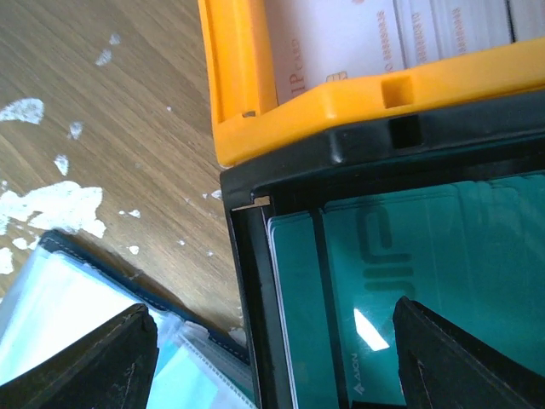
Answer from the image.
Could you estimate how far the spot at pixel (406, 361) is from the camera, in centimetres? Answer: 9 cm
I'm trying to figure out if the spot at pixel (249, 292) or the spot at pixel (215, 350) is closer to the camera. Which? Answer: The spot at pixel (249, 292)
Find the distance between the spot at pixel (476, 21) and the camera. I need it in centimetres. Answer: 13 cm
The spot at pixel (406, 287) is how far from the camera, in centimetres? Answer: 14 cm
